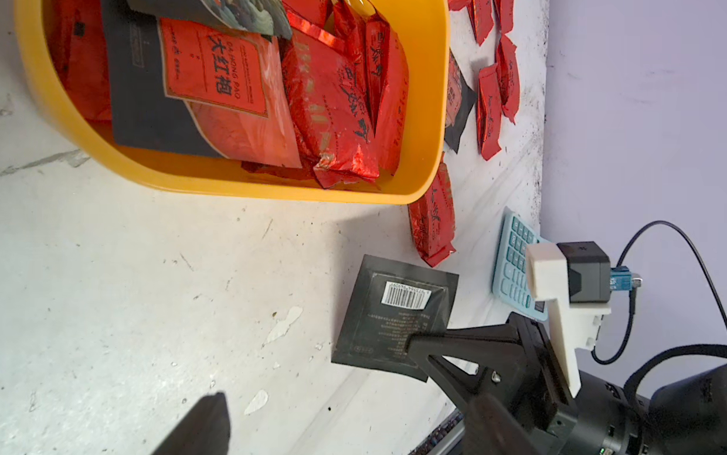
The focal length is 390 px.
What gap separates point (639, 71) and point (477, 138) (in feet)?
1.194

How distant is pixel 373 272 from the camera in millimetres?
294

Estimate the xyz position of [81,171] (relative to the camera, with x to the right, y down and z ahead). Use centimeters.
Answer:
(-12.6, -2.4, 17.1)

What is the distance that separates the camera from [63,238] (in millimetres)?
169

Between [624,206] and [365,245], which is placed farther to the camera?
[624,206]

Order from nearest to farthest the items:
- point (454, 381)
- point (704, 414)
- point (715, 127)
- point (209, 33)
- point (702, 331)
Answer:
point (209, 33), point (704, 414), point (454, 381), point (715, 127), point (702, 331)

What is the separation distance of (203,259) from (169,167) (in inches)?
3.58

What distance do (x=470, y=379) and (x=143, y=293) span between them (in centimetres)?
24.4

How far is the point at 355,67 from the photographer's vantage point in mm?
252

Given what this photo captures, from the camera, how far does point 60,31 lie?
0.133 metres

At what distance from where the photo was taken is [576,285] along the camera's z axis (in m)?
0.261

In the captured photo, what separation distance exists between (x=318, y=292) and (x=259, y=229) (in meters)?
0.070

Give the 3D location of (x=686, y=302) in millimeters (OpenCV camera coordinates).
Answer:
(504, 106, 643)

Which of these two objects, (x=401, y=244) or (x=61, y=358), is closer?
(x=61, y=358)

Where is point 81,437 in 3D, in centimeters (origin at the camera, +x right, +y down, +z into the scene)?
(-12.9, 8.9, 18.5)

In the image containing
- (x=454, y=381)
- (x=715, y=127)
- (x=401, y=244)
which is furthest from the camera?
(x=715, y=127)

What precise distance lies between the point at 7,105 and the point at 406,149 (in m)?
0.226

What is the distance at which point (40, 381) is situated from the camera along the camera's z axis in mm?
170

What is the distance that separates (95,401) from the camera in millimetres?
187

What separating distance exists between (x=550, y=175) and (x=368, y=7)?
0.568 metres

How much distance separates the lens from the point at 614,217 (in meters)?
0.689

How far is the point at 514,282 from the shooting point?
23.25 inches

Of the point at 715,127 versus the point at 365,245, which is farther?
the point at 715,127
